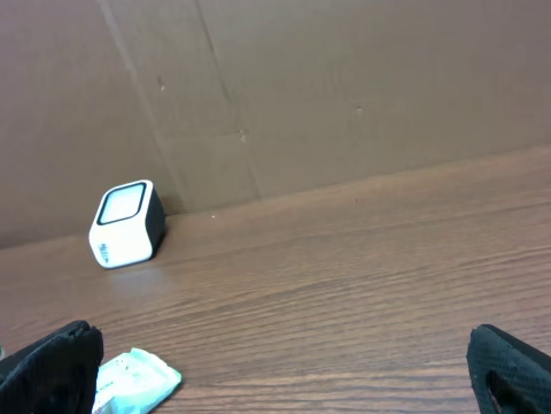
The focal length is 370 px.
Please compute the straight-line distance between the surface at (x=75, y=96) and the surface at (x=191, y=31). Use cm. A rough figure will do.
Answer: around 24 centimeters
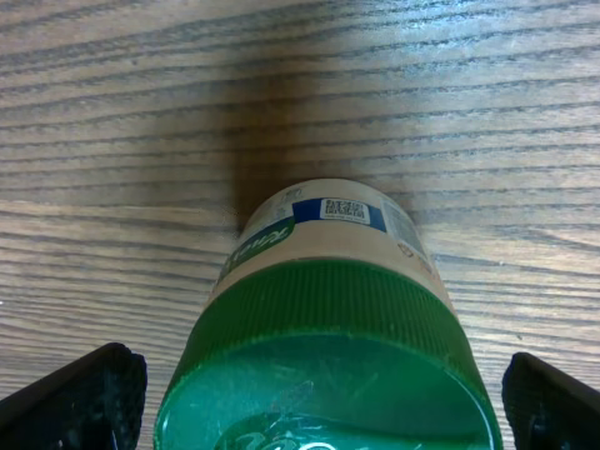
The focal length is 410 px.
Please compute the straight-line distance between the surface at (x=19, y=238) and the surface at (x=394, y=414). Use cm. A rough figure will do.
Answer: around 16 centimeters
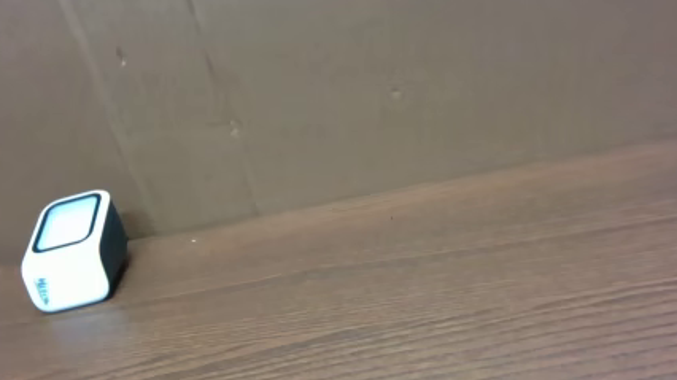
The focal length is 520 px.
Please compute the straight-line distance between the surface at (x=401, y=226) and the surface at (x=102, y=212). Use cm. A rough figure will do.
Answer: around 33 centimeters
